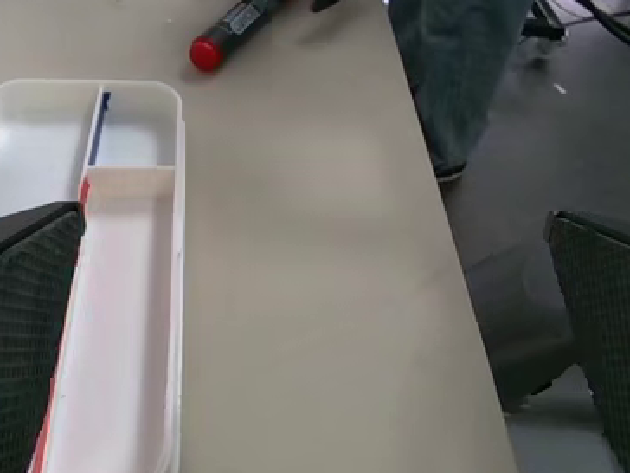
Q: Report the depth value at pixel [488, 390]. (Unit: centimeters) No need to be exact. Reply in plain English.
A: Estimated at 24 cm.
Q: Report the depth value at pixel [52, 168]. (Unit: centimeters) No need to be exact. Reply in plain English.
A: Estimated at 28 cm.
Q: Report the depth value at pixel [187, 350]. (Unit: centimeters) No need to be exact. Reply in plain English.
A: Estimated at 23 cm.
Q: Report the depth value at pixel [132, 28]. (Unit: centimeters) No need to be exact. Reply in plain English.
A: Estimated at 37 cm.
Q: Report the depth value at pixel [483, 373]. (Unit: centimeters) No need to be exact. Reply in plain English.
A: Estimated at 25 cm.
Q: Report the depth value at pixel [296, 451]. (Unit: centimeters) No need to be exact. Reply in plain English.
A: Estimated at 21 cm.
